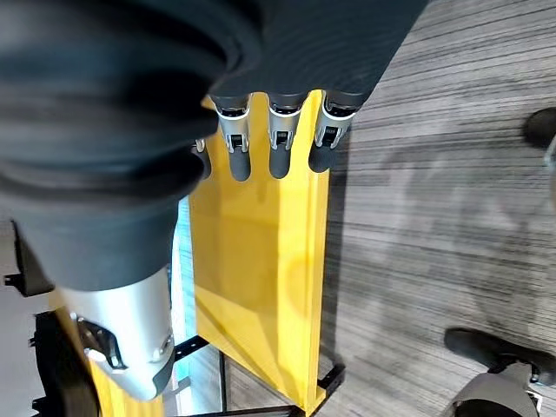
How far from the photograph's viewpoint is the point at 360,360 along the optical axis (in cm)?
73.8

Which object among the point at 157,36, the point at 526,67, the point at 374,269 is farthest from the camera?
the point at 374,269

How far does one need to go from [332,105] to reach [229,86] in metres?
0.043

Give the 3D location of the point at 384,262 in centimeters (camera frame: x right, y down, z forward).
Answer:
(28.9, 10.0, 66.1)

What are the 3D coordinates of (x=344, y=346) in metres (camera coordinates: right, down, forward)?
(0.224, 0.351, 0.770)

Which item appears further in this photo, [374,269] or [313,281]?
[374,269]

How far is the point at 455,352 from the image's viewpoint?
0.570m

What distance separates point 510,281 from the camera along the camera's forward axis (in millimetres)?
512

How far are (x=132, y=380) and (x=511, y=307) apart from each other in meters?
0.679

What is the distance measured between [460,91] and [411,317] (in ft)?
1.595

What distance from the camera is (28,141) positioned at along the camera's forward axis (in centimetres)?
4.2

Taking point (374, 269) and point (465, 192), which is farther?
point (374, 269)

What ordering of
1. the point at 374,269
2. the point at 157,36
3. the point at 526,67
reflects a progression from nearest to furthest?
1. the point at 157,36
2. the point at 526,67
3. the point at 374,269

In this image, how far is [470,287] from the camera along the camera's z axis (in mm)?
554

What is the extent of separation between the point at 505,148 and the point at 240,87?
0.607m

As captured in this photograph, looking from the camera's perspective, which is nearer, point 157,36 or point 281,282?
point 157,36

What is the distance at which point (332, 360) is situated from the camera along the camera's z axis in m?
0.804

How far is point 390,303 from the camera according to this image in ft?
2.178

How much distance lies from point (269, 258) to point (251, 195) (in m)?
0.142

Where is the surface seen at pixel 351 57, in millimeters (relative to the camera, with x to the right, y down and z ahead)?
(24, -45, 75)

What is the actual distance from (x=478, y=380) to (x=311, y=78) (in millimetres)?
538

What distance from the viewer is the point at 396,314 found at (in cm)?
65.7

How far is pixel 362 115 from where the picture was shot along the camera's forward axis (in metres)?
0.657
